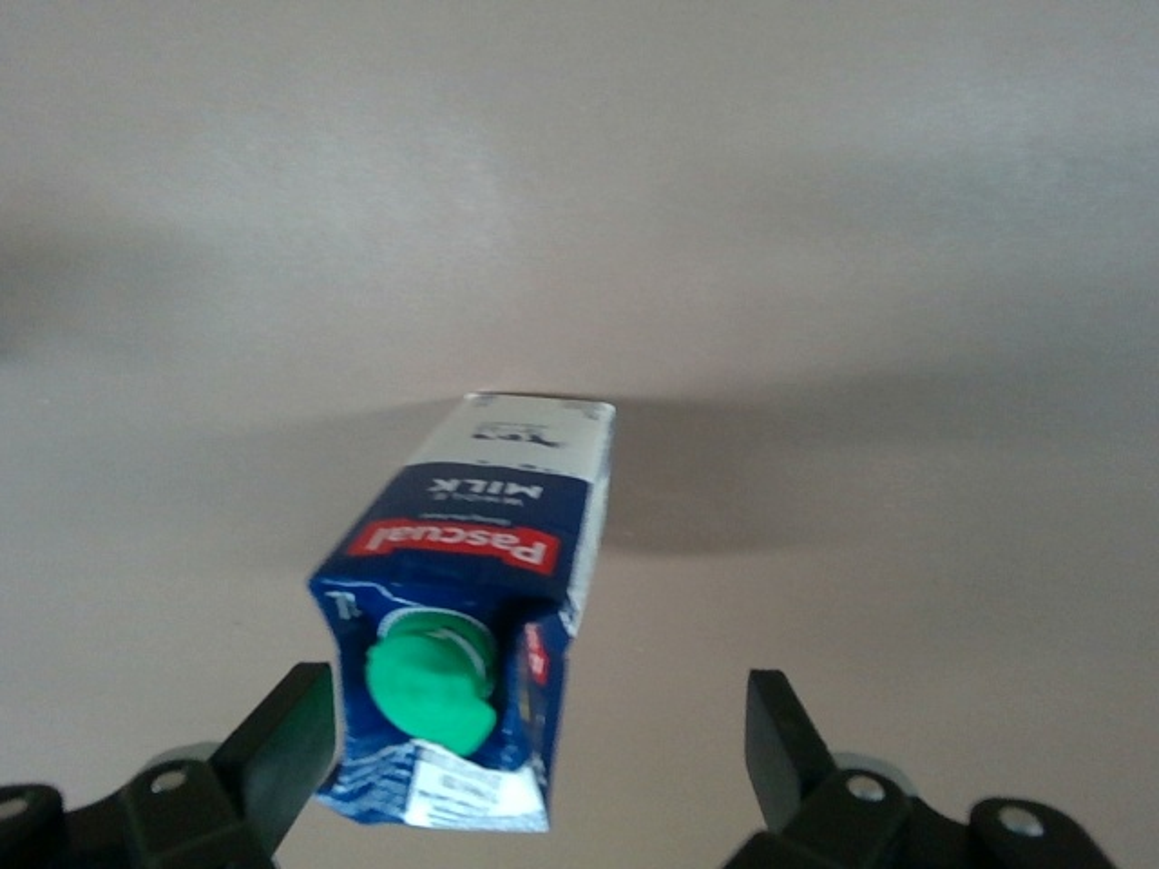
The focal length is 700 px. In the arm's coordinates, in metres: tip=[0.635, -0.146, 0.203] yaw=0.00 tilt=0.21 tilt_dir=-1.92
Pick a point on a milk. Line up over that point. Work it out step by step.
Milk: at (477, 607)
Going straight down, the gripper lands at: (551, 658)
Gap right in the image ~ -0.018 m
Gap up in the image ~ 0.016 m
Image right, in the arm's axes = (cos(yaw), sin(yaw)) = (cos(0.00), sin(0.00)) = (1.000, 0.000)
Image up, in the arm's axes = (-sin(yaw), cos(yaw)) = (0.000, 1.000)
Move = gap right * image right + gap up * image up = -0.018 * (1.000, 0.000) + 0.016 * (0.000, 1.000) = (-0.018, 0.016) m
New position = tip + move = (0.635, -0.146) + (-0.018, 0.016) = (0.617, -0.130) m
Length of the move = sqrt((-0.018)**2 + 0.016**2) = 0.024 m
Lined up before moving (within 0.02 m)? 0.024 >= 0.02, so no
